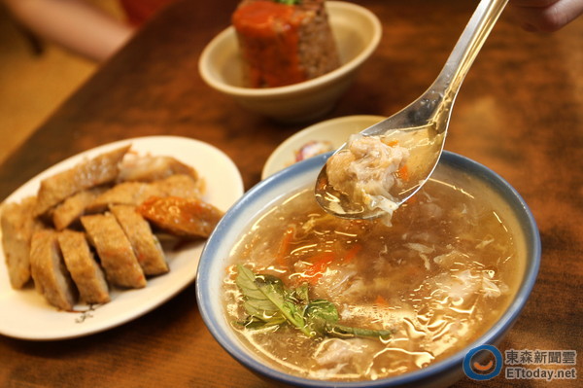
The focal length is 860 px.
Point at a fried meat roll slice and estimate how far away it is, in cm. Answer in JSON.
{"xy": [146, 192], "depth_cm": 44.1}
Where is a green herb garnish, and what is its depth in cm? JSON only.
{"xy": [291, 308], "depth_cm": 32.0}
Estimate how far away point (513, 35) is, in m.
0.54
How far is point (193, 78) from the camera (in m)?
0.60
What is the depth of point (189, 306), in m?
0.39
